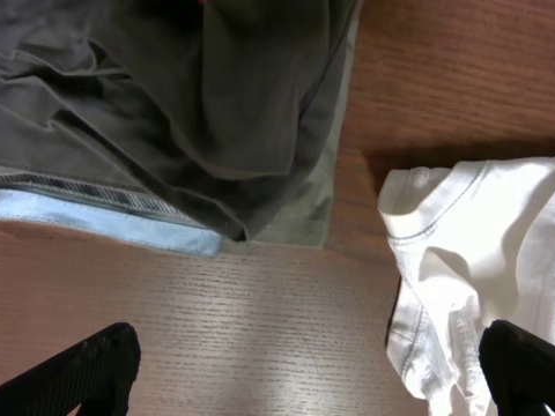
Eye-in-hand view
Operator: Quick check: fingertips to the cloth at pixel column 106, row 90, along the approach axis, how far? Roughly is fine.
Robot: 9 centimetres.
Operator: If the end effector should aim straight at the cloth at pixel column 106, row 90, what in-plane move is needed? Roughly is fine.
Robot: 8 centimetres left, 5 centimetres up.
